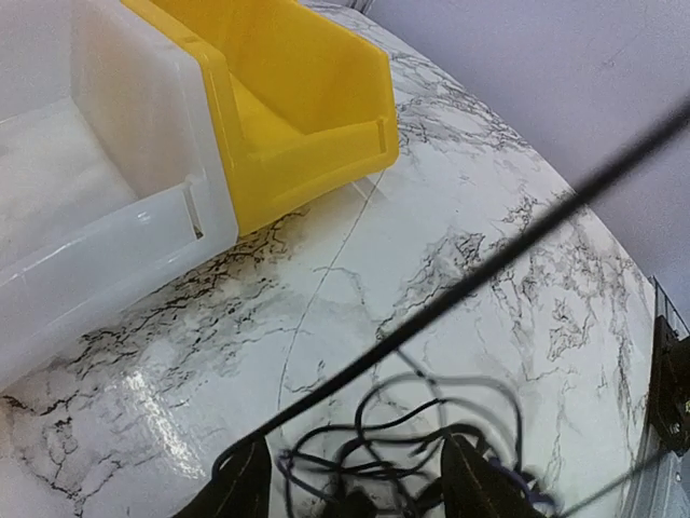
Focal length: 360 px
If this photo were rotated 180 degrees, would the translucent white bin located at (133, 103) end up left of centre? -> no
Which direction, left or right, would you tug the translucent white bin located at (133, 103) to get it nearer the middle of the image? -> right
